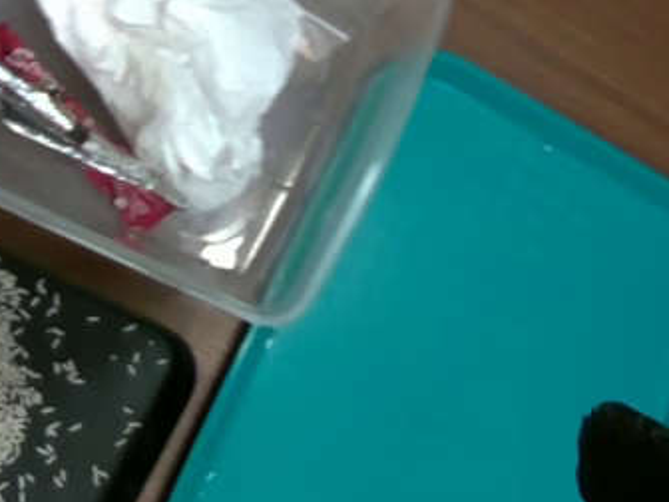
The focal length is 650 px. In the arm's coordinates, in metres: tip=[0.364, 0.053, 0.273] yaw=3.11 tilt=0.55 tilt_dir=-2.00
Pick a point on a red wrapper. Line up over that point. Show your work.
Red wrapper: at (142, 206)
Where the gripper would land: (161, 279)
Gap right in the image ≈ -0.012 m
Gap up in the image ≈ 0.041 m
Image right, in the arm's axes = (cos(yaw), sin(yaw)) = (cos(3.11), sin(3.11)) = (-1.000, 0.032)
Image up, in the arm's axes = (-sin(yaw), cos(yaw)) = (-0.032, -1.000)
Move = gap right × image right + gap up × image up = -0.012 × (-1.000, 0.032) + 0.041 × (-0.032, -1.000) = (0.011, -0.041) m
Target = tip + move = (0.364, 0.053) + (0.011, -0.041) = (0.375, 0.012) m
Length of the move = √(0.011² + (-0.041)²) = 0.042 m
Lined up before the move (within 0.02 m)? 0.042 ≥ 0.02, so no
